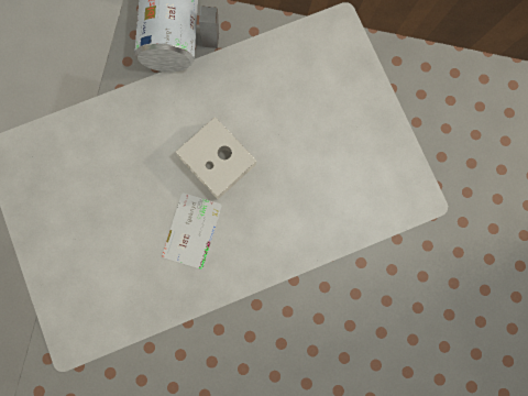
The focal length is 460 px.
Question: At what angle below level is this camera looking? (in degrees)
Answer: 81 degrees.

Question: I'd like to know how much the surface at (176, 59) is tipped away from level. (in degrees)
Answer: 90 degrees.

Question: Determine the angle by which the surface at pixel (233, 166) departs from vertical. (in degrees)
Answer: 90 degrees.

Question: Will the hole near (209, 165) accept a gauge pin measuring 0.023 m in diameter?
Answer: No.

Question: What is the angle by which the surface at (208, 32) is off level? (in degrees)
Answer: 90 degrees.

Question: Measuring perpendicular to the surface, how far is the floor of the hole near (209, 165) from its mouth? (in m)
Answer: 0.012 m.

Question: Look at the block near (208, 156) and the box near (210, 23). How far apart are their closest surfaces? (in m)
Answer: 0.104 m.

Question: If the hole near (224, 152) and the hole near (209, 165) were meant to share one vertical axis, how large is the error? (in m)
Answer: 0.024 m.

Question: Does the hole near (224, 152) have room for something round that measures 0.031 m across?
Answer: No.

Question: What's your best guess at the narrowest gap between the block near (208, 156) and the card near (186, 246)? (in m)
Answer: 0.004 m.

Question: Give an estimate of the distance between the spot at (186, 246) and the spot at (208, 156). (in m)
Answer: 0.117 m.

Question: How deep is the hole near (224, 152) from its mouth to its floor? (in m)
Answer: 0.023 m.

